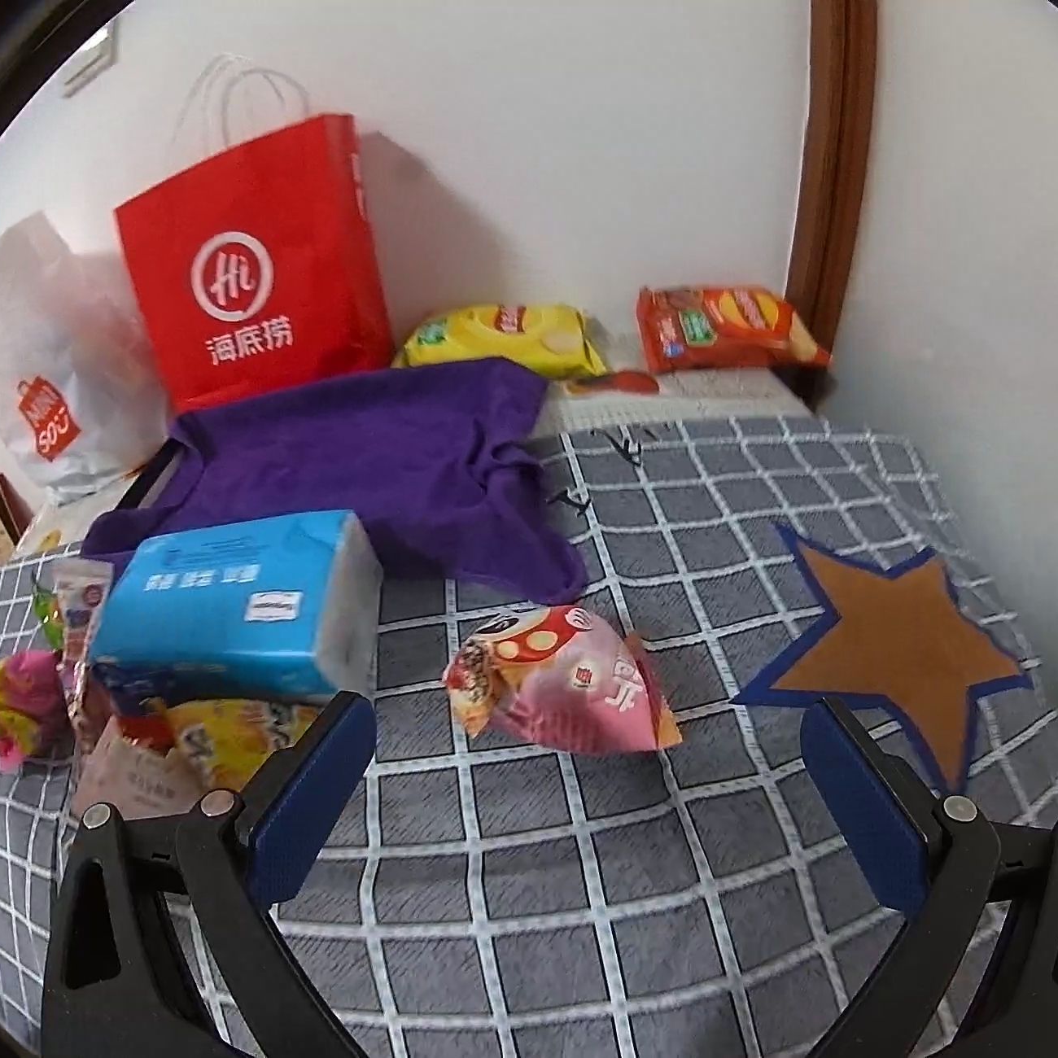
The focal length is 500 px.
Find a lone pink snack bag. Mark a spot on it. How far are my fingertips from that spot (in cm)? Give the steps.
Where the fingertips would meet: at (593, 692), depth: about 12.9 cm
Lone pink snack bag: at (570, 684), depth: about 16.9 cm
Forward = object depth - fingertip depth = 16.9 - 12.9 = 4.0 cm
Right of the fingertips: about -0.7 cm
Down from the fingertips: about 0.8 cm
Distance = sqrt(forward^2 + right^2 + down^2) = sqrt(4.0^2 + (-0.7)^2 + 0.8^2) = 4.1 cm
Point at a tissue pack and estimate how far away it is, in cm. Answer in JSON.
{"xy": [238, 603], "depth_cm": 17.8}
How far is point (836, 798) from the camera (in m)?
0.084
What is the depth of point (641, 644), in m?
0.229
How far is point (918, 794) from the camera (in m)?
0.064
